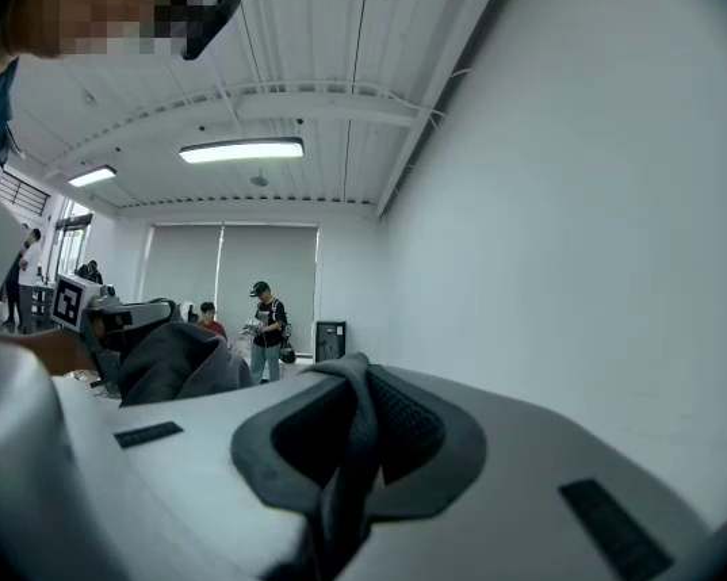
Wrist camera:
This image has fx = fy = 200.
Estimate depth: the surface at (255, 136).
Around 1.56 metres.
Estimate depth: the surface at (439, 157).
Around 1.32 metres.
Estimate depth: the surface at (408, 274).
Around 2.08 metres.
